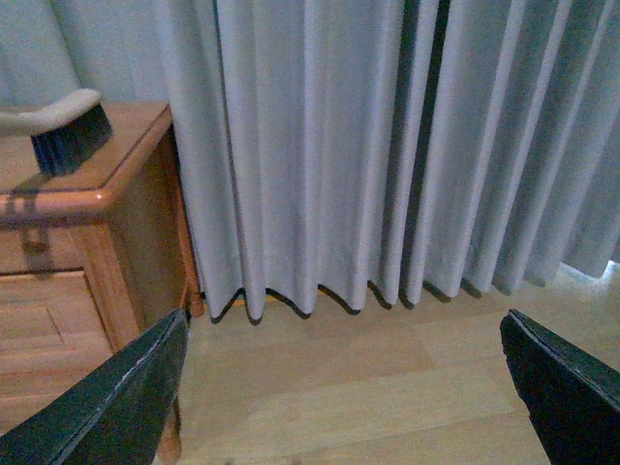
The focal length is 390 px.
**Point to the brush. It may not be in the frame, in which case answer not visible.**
(x=60, y=130)

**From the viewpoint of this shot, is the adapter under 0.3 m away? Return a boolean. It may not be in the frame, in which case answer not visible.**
not visible

